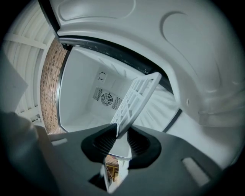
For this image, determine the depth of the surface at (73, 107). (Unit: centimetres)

about 26.0 cm

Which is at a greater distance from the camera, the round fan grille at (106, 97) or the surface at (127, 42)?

the round fan grille at (106, 97)

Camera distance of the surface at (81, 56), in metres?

about 0.163 m

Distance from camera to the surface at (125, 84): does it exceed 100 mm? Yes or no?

yes

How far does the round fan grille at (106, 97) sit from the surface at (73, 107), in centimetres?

about 20.1 cm

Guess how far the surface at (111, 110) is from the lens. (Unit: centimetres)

about 38.8 cm

